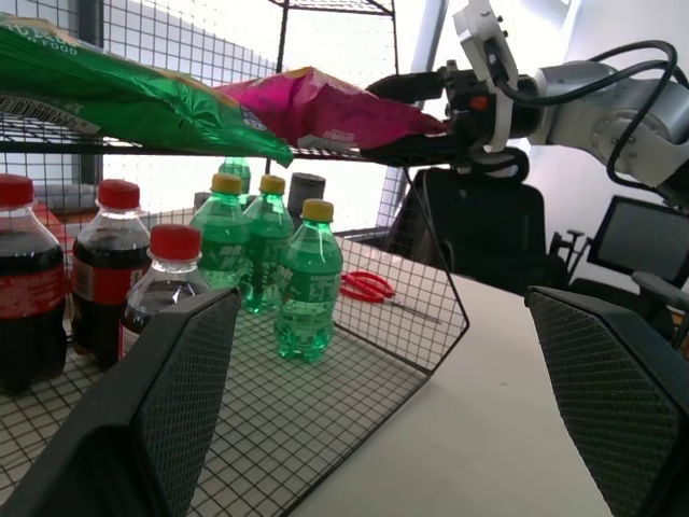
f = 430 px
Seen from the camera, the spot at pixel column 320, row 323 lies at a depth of forty-one centimetres.
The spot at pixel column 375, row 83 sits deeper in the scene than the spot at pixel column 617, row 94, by six centimetres.
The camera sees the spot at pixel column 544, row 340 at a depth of ten centimetres.
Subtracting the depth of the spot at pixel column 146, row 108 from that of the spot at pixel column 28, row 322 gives eleven centimetres.
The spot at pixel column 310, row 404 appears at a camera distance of thirty-seven centimetres.
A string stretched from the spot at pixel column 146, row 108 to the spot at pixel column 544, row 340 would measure eighteen centimetres.
